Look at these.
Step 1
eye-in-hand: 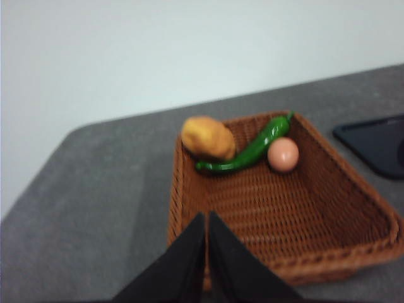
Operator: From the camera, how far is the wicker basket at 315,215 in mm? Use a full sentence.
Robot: Measured from the camera, the wicker basket at 315,215 is 326 millimeters away.
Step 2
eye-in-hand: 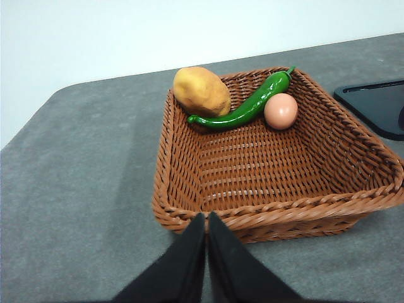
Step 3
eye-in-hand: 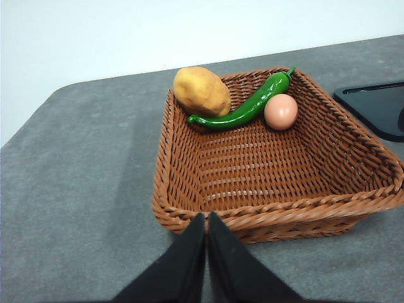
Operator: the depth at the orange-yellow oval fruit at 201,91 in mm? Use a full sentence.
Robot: The camera sees the orange-yellow oval fruit at 201,91 at a depth of 357 millimeters.
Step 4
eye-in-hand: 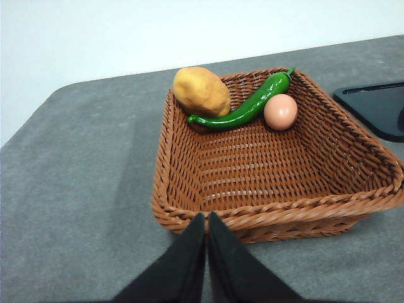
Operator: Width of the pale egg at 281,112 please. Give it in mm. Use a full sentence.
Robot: In reality, the pale egg at 281,112 is 43 millimeters wide.
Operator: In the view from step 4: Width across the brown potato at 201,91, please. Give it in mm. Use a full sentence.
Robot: Width-wise, the brown potato at 201,91 comes in at 76 millimeters.
